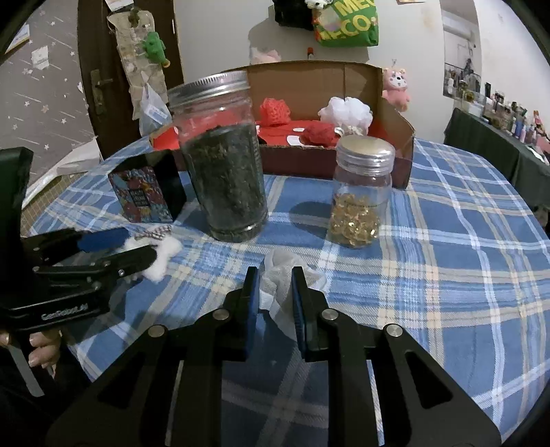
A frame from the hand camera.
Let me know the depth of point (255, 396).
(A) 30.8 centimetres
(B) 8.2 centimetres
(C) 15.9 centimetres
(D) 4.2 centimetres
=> (B)
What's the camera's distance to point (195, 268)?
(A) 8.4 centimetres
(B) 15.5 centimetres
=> (B)
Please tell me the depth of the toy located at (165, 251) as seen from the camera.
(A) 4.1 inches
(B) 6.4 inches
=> (B)
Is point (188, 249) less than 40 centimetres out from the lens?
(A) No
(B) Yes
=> (B)
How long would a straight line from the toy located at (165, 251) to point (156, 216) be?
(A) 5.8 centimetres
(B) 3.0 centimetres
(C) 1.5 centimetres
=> (A)
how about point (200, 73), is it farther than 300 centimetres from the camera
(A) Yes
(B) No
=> (B)
